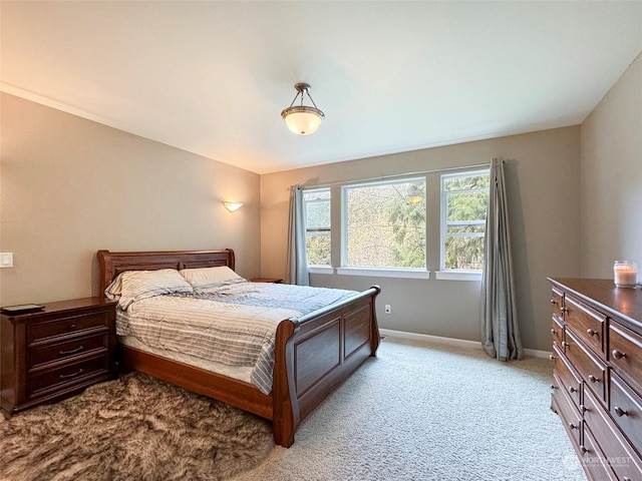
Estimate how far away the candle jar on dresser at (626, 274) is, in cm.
173.4
